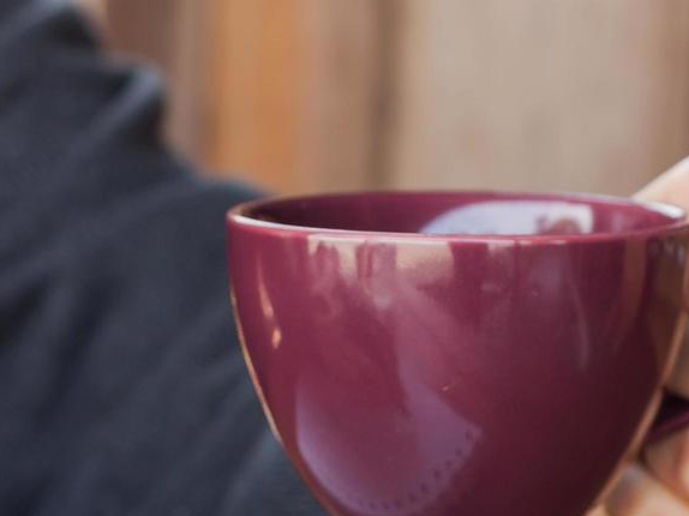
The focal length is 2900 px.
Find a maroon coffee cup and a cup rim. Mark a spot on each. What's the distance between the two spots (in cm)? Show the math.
Maroon coffee cup: pixel (460, 355), depth ≈ 54.0 cm
Cup rim: pixel (609, 235), depth ≈ 53.4 cm
Gap across the image ≈ 3.4 cm
Depth gap = 54.0 − 53.4 = 0.6 cm
Distance = √(gap across the image² + depth gap²) = √(3.4² + 0.6²) = 3.5 cm
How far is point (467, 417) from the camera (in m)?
0.549
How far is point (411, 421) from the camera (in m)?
0.554
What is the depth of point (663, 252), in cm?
54.7
